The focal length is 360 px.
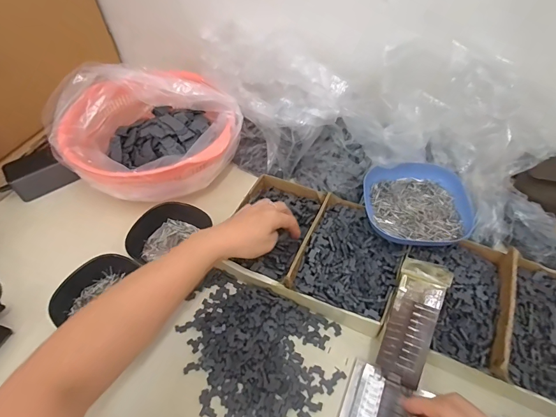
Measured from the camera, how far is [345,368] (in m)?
0.430

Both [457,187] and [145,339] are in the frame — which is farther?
[457,187]

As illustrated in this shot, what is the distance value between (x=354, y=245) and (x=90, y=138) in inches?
17.64

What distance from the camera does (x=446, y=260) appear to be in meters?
0.469

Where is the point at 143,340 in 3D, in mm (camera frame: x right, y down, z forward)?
(-130, 128, 359)

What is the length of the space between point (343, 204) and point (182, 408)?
330mm

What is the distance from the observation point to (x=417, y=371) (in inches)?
15.45

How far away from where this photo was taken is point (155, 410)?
410 millimetres

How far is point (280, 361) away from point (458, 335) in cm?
20.9

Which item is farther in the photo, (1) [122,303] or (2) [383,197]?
(2) [383,197]

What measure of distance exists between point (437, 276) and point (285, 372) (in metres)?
0.207

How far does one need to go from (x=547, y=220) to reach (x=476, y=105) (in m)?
0.193

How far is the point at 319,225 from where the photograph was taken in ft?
1.634

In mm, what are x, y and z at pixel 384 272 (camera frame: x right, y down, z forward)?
(136, 82, 460)

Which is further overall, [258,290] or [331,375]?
[258,290]

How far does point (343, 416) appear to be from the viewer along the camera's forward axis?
391 mm

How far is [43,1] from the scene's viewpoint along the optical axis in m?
0.535

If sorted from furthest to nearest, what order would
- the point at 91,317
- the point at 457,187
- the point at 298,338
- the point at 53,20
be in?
1. the point at 53,20
2. the point at 457,187
3. the point at 298,338
4. the point at 91,317

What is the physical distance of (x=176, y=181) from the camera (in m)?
0.521

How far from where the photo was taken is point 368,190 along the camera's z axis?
0.532 m

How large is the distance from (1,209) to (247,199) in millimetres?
410

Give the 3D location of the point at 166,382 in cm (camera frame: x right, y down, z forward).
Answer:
(-12.8, 20.2, 42.8)

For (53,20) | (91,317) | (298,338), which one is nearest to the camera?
(91,317)
